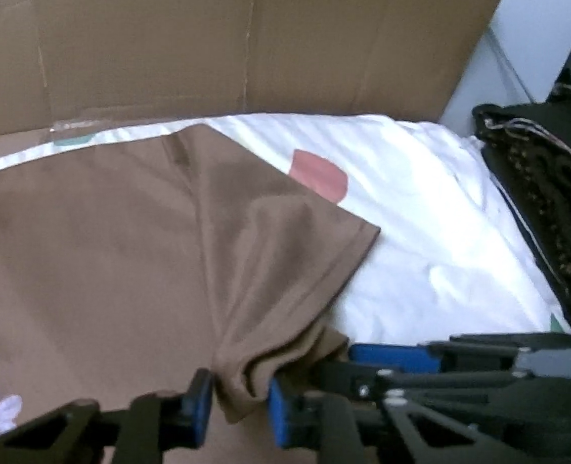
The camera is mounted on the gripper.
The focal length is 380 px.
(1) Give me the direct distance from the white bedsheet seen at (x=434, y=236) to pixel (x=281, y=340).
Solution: Roughly 192 mm.
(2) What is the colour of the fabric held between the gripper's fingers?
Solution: Brown
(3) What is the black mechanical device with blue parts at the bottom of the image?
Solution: A robotic gripper
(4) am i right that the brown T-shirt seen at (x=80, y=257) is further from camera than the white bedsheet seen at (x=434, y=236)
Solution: Nope.
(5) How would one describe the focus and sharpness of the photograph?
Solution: The image is somewhat soft, with limited fine detail.
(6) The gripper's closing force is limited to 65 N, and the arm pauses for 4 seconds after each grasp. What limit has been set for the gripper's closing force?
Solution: 65 N
